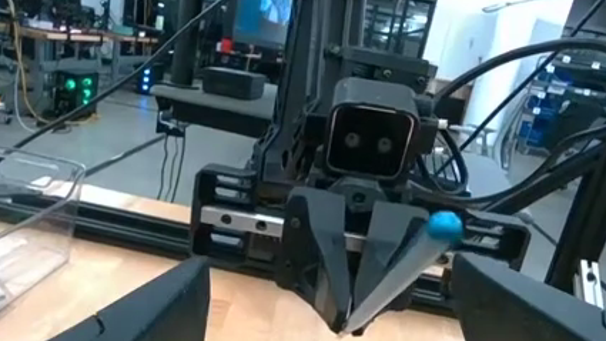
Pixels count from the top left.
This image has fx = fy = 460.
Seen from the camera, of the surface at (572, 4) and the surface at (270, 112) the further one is the surface at (572, 4).
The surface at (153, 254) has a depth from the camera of 565 mm.
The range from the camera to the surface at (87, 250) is 542 mm.
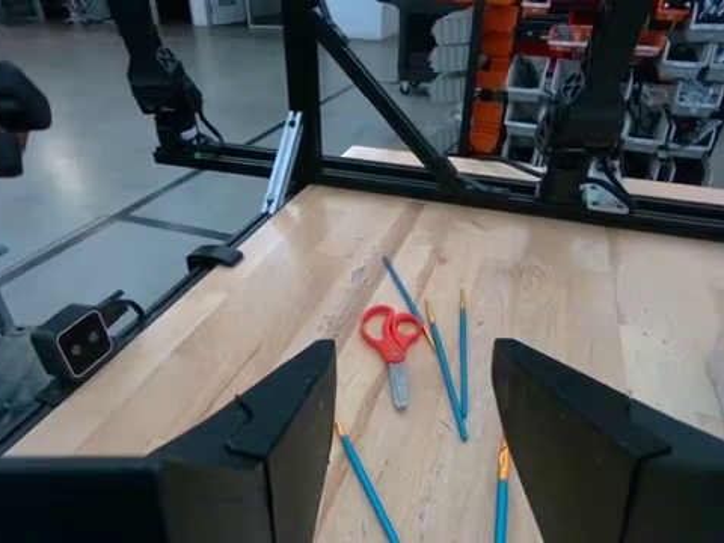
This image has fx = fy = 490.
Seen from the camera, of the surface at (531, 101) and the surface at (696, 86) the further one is the surface at (531, 101).
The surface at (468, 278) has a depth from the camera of 527 mm.
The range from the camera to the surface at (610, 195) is 636 mm.
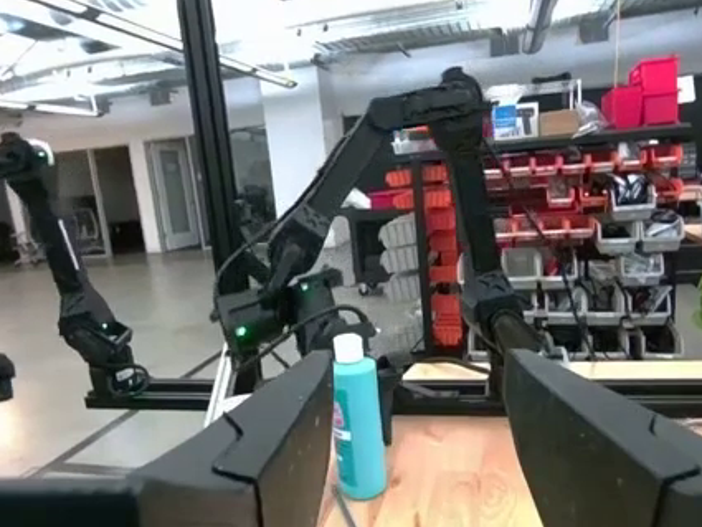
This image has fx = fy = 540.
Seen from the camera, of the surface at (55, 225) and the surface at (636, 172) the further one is the surface at (636, 172).
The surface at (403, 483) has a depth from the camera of 546 mm.
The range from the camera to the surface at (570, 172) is 2059 mm.
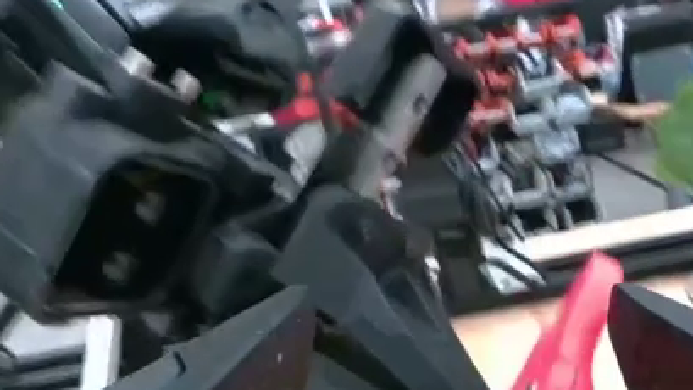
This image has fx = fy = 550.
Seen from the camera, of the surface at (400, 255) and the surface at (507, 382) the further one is the surface at (507, 382).
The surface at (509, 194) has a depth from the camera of 2192 mm.
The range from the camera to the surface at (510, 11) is 2028 mm.
